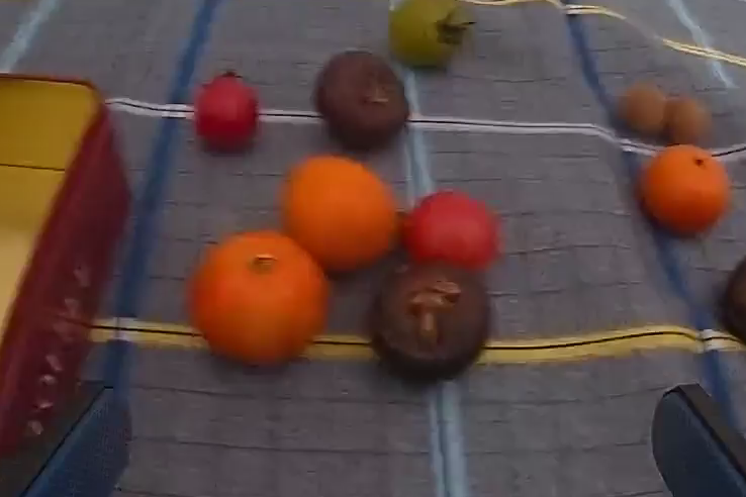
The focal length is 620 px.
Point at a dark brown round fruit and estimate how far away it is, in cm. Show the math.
Location: (363, 107)
Edge pixels: (324, 121), (398, 77)
Size in the image = √((398 − 324)² + (121 − 77)²) = 86 px
Actual size ≈ 3.9 cm
Depth = focal length × actual size ÷ size in the image = 620 × 3.9 ÷ 86 = 28.1 cm
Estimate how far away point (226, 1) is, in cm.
39.1
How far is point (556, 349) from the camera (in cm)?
21.0
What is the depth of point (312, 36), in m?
0.364
